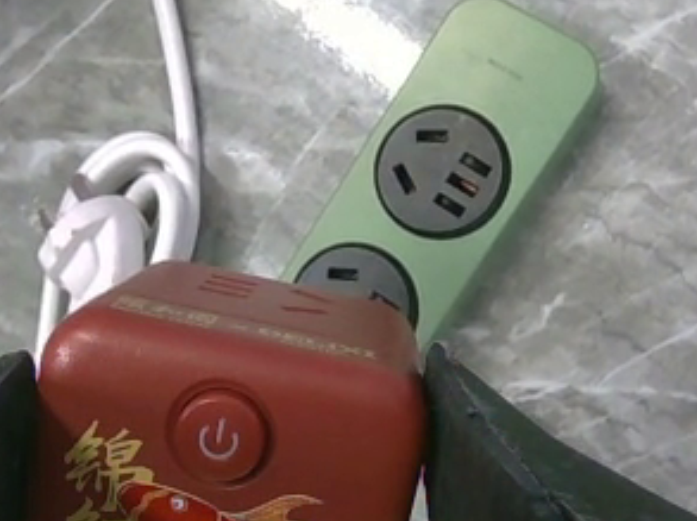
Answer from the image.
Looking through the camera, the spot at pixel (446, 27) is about 262 mm away.
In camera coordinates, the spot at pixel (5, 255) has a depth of 325 mm.
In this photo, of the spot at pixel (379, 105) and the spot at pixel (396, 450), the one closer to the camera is the spot at pixel (396, 450).
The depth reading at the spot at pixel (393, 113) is 264 mm.
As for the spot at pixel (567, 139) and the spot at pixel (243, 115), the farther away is the spot at pixel (243, 115).
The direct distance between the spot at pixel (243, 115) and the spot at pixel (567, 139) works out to 106 mm.
